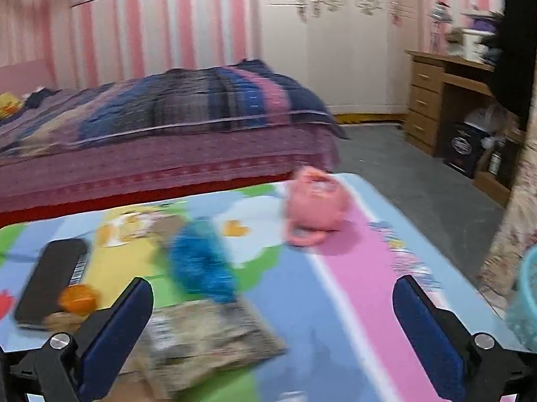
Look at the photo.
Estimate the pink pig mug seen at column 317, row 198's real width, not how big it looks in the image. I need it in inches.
approximately 3.0 inches
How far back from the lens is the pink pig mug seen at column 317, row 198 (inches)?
approximately 13.9 inches
